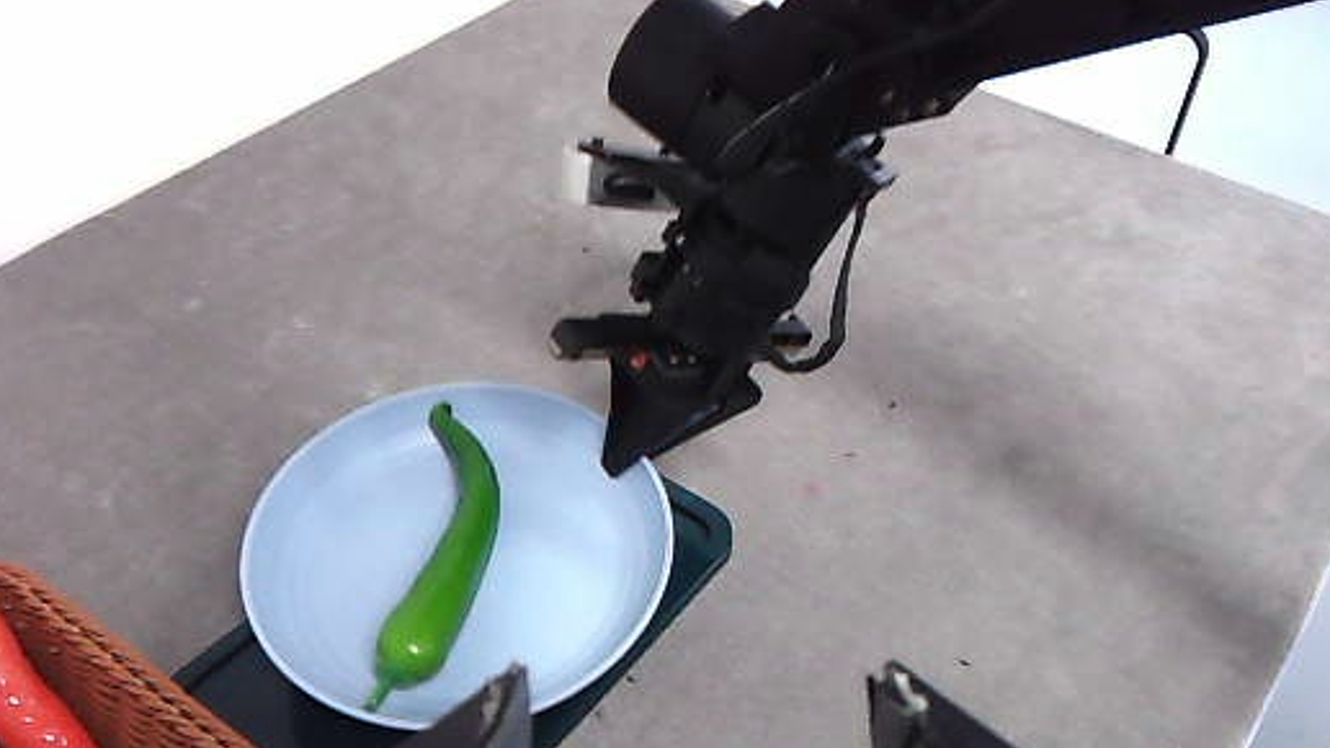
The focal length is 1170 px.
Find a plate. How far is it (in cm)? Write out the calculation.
Position in the image: (344, 524)
Endpoints: (240, 586), (671, 520)
Size in pixels = √((671 − 240)² + (586 − 520)²) = 436 px
Actual size ≈ 21.2 cm
Depth = focal length × actual size ÷ size in pixels = 1170 × 21.2 ÷ 436 = 56.9 cm
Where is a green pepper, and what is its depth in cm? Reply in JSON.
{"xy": [418, 633], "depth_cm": 55.1}
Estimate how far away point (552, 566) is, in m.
0.608
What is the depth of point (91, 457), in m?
0.657
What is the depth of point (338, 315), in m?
0.749
